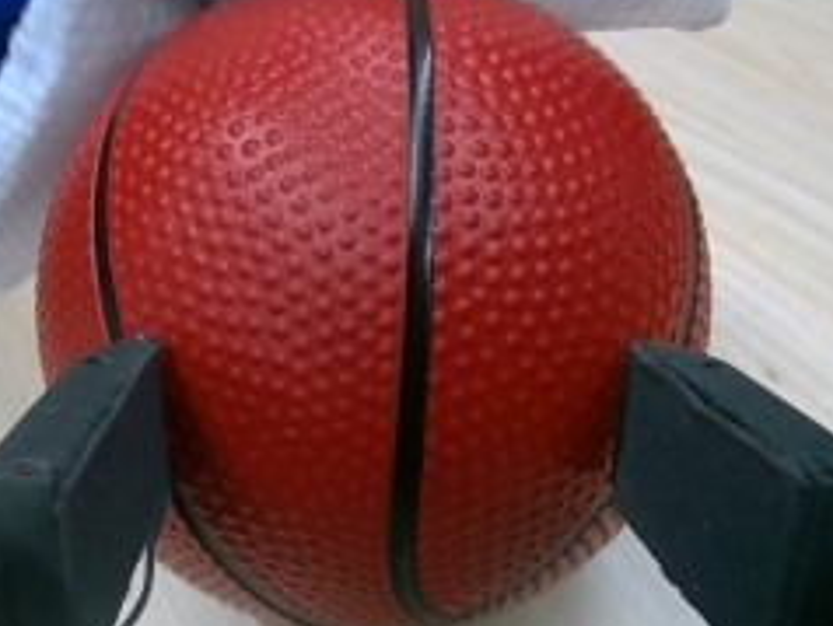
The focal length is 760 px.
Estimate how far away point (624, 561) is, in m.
0.178
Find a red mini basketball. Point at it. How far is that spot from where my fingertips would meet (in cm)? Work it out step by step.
Where the fingertips would meet: pixel (384, 383), depth ≈ 11.2 cm
Red mini basketball: pixel (372, 208), depth ≈ 8.7 cm
Forward = object depth − fingertip depth = 8.7 − 11.2 = -2.5 cm
Right of the fingertips ≈ -0.3 cm
Down from the fingertips ≈ -2.1 cm
Distance = √(forward² + right² + down²) = √((-2.5)² + (-0.3)² + (-2.1)²) = 3.3 cm
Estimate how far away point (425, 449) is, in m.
0.089
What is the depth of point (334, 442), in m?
0.089
